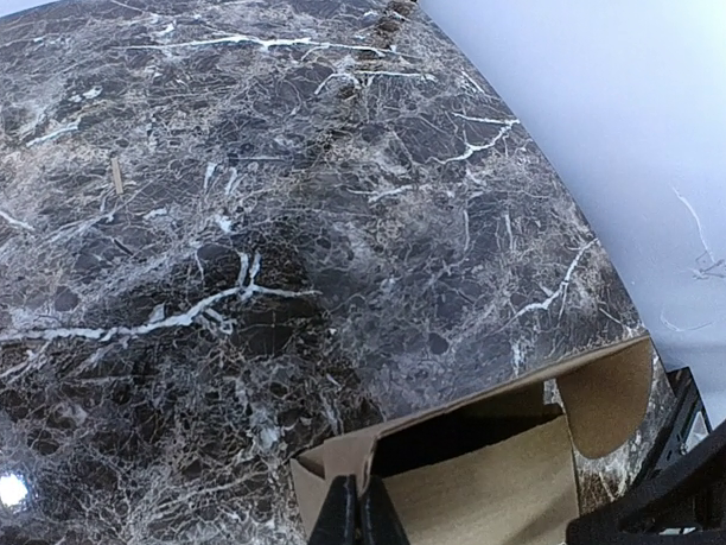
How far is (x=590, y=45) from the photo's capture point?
0.41 m

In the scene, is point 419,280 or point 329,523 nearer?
point 329,523

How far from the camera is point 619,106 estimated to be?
0.41 m

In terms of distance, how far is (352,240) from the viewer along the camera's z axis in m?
0.29

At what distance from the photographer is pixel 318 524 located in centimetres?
6.8

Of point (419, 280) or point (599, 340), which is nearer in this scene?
point (419, 280)

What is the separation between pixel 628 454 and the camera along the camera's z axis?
1.064ft

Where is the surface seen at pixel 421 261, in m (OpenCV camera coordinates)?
(0.045, -0.008, 0.309)

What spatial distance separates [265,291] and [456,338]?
0.14m

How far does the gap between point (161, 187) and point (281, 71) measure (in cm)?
16.4

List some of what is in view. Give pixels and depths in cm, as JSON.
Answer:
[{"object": "dark marble tabletop", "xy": [220, 228], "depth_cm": 25.5}]

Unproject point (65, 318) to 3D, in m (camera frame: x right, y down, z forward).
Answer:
(-0.172, 0.026, 0.192)

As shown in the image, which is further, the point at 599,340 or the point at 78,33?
the point at 599,340

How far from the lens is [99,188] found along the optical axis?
0.23 meters

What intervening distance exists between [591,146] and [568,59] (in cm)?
12.0

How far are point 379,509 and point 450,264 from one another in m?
0.26

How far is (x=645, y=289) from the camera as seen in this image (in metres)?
0.46

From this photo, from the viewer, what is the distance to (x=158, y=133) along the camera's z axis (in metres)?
0.26
